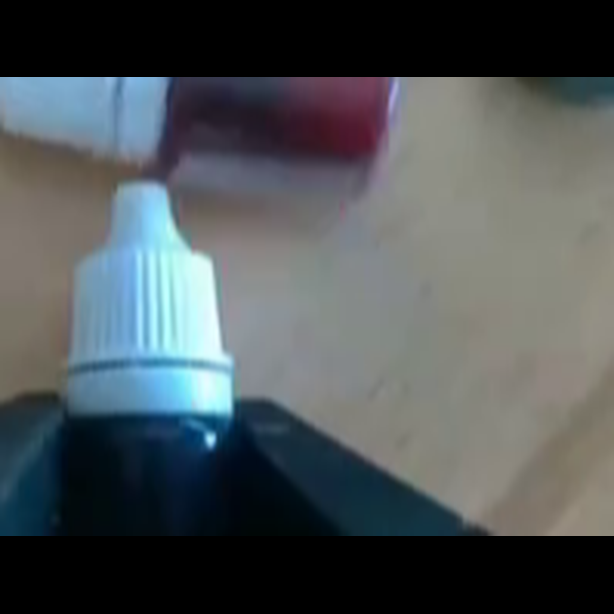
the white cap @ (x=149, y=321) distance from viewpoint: 4 in
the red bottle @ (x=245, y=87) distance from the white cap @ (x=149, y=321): 1 in
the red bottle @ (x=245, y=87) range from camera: 4 in
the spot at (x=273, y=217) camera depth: 5 in
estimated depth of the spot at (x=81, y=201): 4 in
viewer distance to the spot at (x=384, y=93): 4 in
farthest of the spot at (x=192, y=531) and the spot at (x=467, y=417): the spot at (x=467, y=417)
